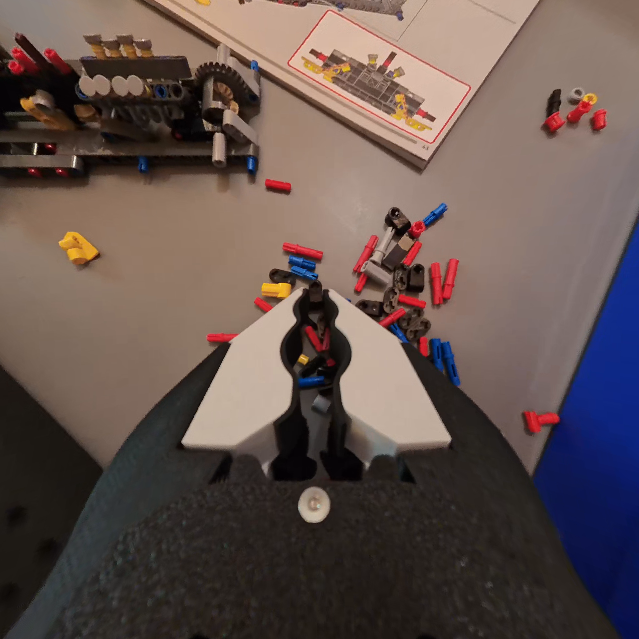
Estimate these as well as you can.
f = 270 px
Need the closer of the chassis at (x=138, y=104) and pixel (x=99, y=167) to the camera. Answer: The chassis at (x=138, y=104).
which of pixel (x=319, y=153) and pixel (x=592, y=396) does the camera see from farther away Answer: Pixel (x=319, y=153).
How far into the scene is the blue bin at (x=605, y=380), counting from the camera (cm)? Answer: 13 centimetres.
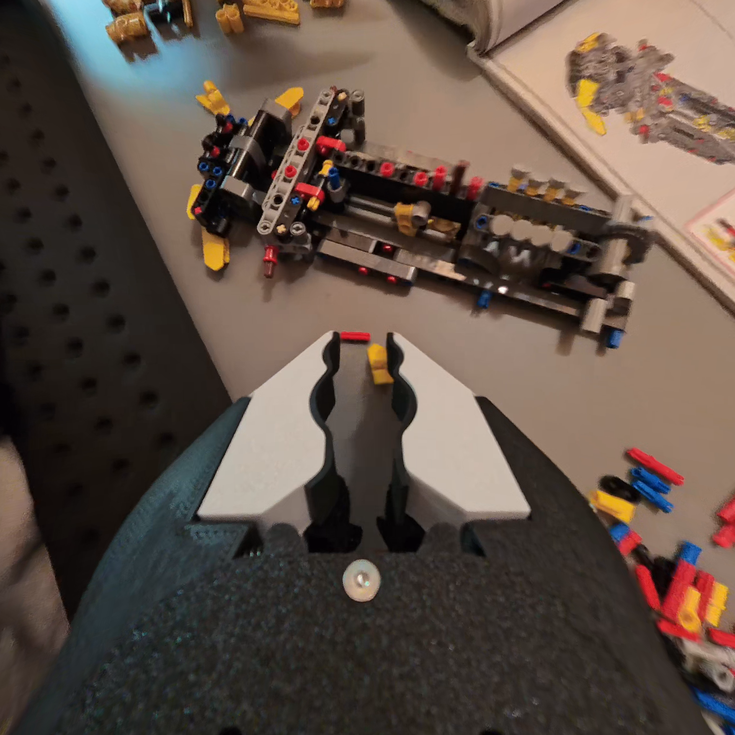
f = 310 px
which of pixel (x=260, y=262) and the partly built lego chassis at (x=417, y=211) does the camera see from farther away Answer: Pixel (x=260, y=262).
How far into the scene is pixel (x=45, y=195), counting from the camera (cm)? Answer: 17 centimetres.
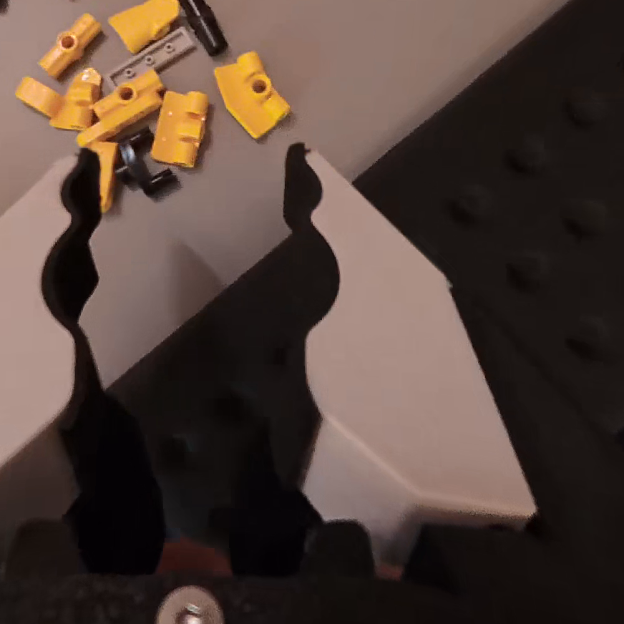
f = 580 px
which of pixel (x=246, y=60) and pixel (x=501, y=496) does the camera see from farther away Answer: Pixel (x=246, y=60).
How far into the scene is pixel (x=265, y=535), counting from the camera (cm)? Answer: 17 centimetres.
